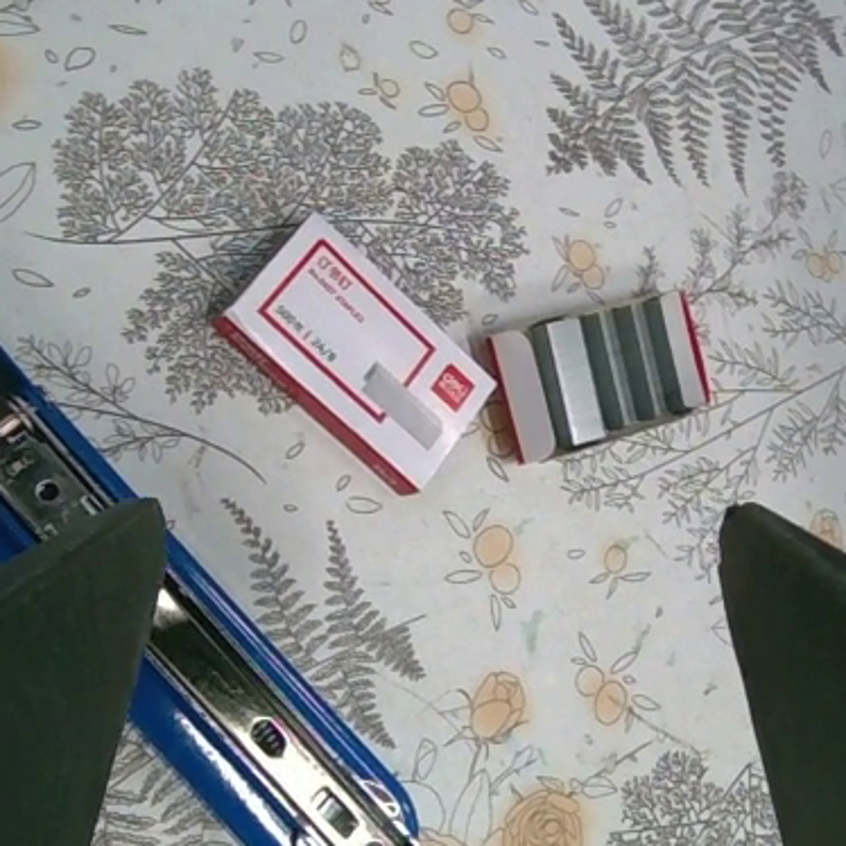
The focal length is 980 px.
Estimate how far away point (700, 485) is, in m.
0.313
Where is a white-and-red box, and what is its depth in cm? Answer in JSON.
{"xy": [322, 322], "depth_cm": 24.5}
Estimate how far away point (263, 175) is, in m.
0.256
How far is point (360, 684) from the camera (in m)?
0.251
